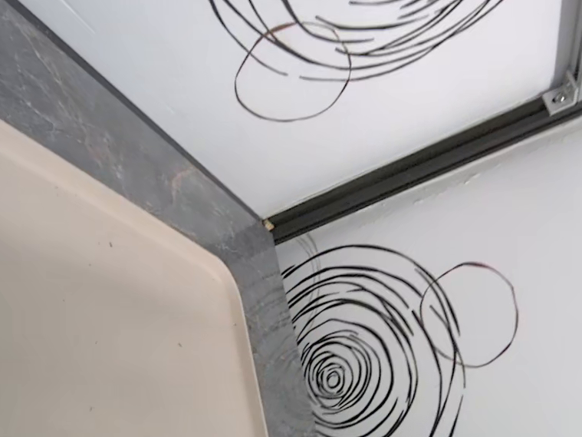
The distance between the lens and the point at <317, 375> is 0.658 m.
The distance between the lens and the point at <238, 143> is 0.587 m.
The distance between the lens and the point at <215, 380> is 0.399 m.
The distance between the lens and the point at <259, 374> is 0.485 m.
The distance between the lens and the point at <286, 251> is 0.741 m.
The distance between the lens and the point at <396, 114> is 0.618 m.
